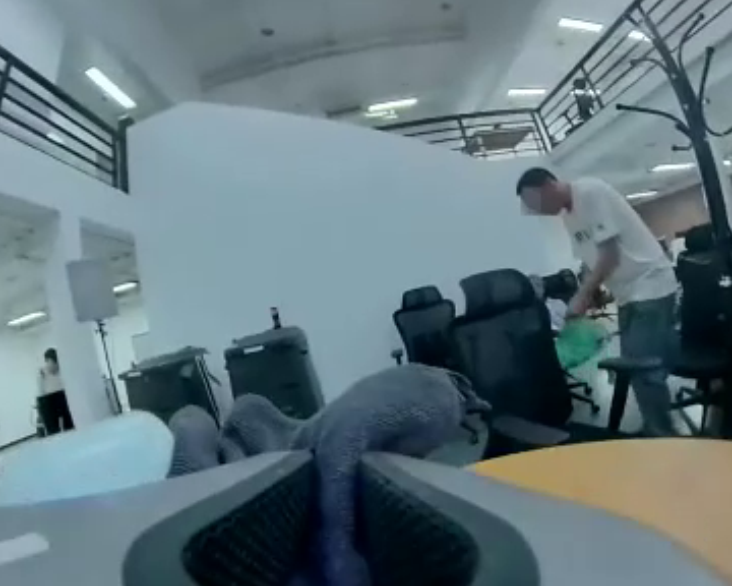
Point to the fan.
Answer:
(84, 454)

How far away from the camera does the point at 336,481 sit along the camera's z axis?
9.3 centimetres

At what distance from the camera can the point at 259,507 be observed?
67 millimetres

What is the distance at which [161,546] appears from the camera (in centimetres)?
4.2

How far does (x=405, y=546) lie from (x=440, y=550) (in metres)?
0.016

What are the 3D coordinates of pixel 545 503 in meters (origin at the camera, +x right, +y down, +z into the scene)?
(0.046, 0.052, 0.062)

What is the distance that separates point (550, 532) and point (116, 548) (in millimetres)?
91

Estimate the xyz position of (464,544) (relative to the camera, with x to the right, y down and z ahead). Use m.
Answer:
(0.023, 0.055, 0.054)

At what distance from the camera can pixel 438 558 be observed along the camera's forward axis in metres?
0.061

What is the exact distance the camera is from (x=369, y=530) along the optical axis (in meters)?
0.087

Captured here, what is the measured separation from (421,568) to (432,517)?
0.78 inches

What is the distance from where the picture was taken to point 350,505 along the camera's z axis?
91 mm

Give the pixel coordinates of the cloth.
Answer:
(397, 405)

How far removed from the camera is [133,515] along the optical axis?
4.8 cm

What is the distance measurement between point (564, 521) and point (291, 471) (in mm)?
76

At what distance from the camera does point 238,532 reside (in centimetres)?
5.9
